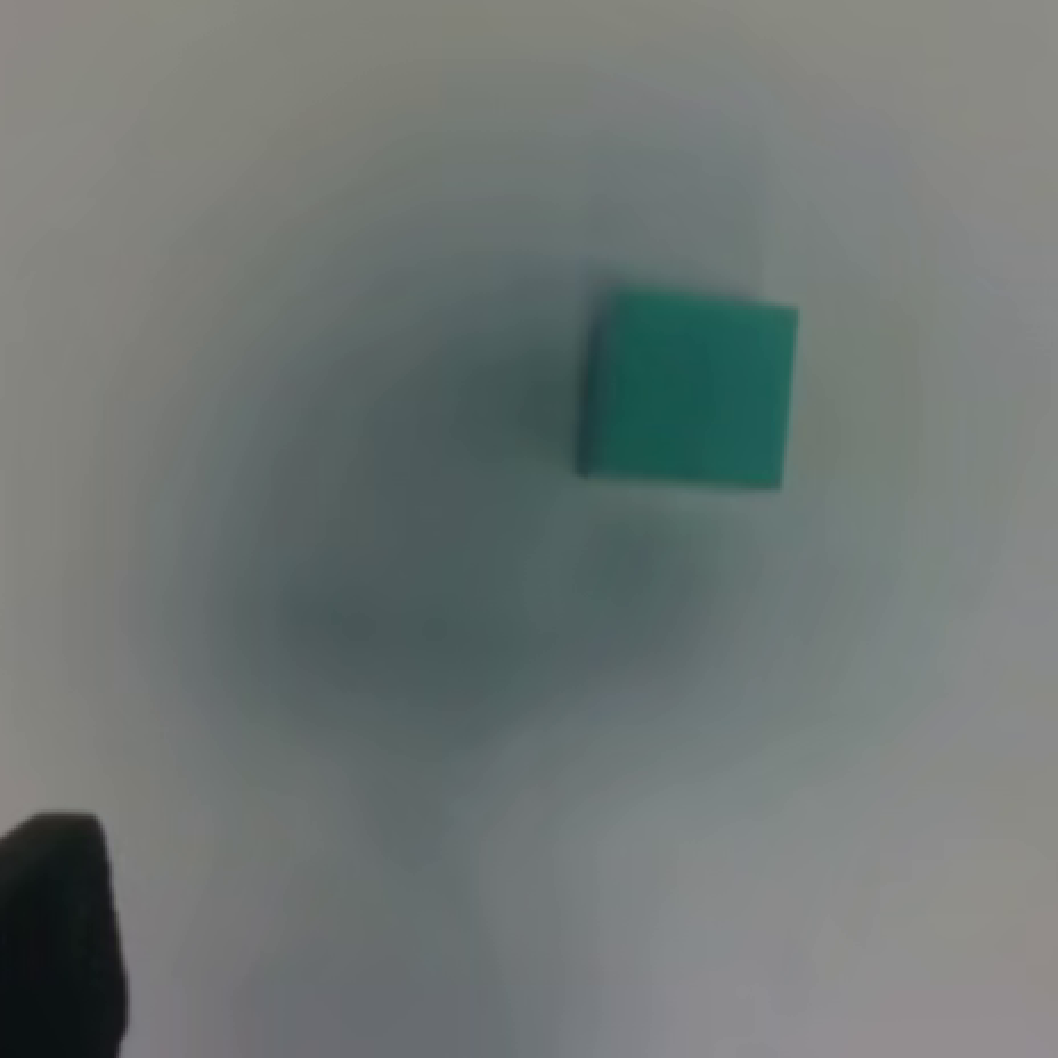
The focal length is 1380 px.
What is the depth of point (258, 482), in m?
0.333
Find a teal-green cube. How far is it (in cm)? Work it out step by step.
Pixel: (692, 391)
Endpoints: (676, 481), (695, 293)
Size in pixels = √((695 - 676)² + (481 - 293)²) = 189 px
Real size ≈ 4.2 cm
Depth = focal length × real size / size in pixels = 1380 × 4.2 / 189 = 30.7 cm
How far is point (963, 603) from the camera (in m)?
0.345
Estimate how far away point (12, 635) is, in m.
0.325
